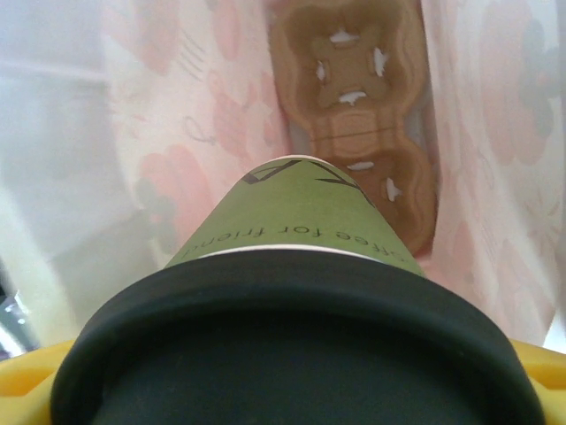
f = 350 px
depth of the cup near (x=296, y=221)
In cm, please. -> Looks like 7.4 cm.
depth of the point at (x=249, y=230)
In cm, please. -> Looks like 7.1 cm.
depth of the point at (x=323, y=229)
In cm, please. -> Looks like 7.1 cm.
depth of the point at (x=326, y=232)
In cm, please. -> Looks like 7.0 cm.
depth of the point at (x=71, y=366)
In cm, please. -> Looks like 6.2 cm.
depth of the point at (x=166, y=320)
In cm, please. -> Looks like 5.3 cm.
